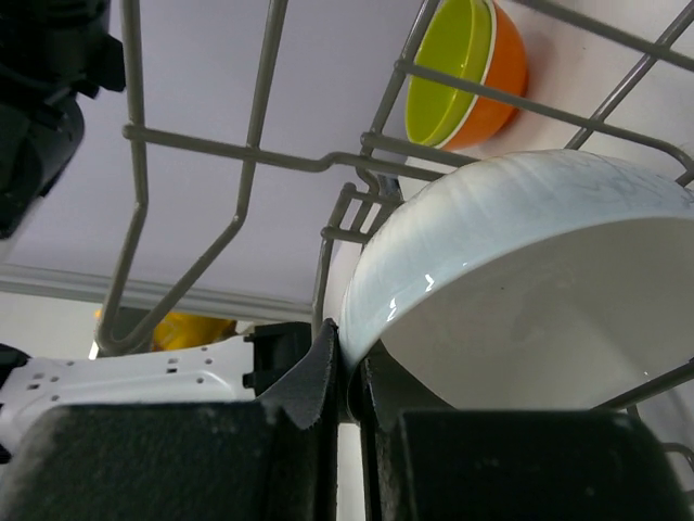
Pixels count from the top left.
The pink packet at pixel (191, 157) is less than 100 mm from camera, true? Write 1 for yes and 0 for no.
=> Pink packet not visible
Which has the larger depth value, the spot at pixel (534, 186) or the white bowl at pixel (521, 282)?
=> The white bowl at pixel (521, 282)
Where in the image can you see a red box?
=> Not found
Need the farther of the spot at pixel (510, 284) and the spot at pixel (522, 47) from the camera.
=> The spot at pixel (522, 47)
